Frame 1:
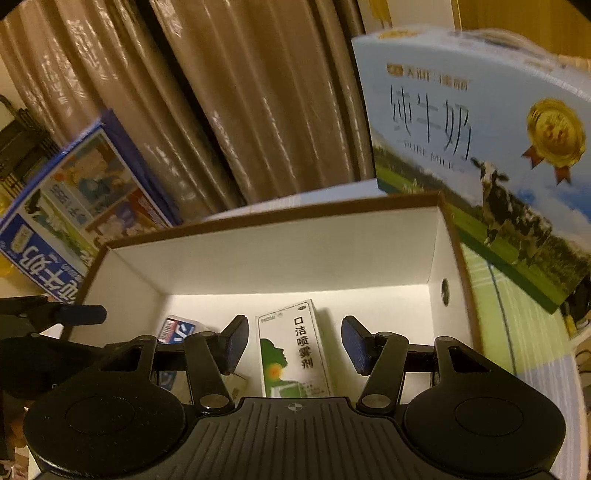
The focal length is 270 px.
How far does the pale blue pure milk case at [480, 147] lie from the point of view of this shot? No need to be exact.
7 inches
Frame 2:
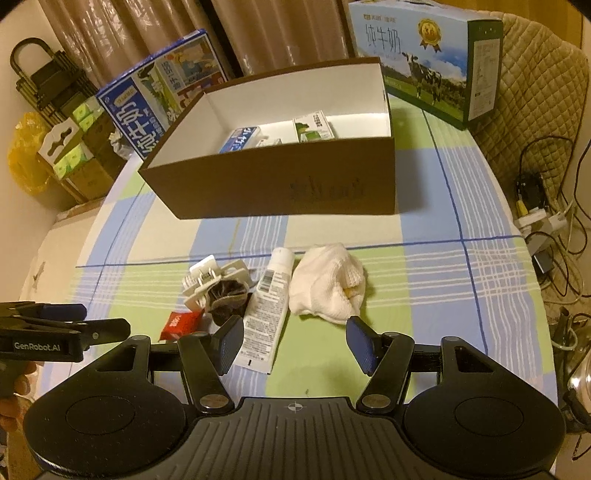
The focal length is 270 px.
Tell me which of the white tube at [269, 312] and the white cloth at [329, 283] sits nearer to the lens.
The white cloth
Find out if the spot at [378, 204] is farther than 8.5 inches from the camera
Yes
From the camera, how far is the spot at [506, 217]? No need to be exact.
11 inches
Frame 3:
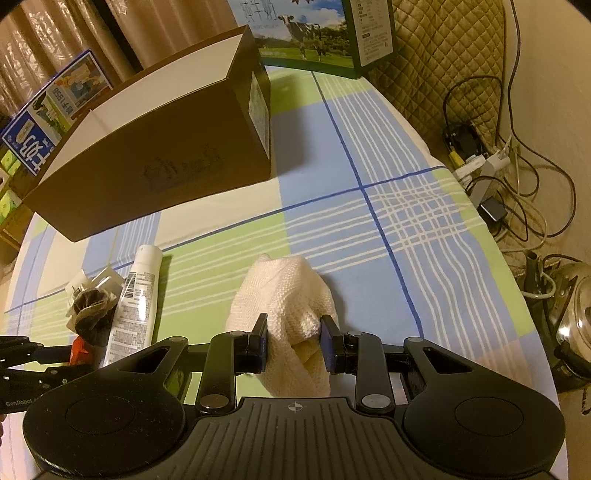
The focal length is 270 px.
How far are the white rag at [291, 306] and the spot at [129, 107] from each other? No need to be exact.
20 inches
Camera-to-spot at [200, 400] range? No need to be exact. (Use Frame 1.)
2 inches
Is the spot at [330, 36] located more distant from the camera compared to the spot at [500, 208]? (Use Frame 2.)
Yes
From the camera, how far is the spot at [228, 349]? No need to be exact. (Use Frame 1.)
4 inches
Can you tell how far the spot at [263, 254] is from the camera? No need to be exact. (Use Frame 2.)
14 inches
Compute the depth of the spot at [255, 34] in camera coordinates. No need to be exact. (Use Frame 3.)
16 inches
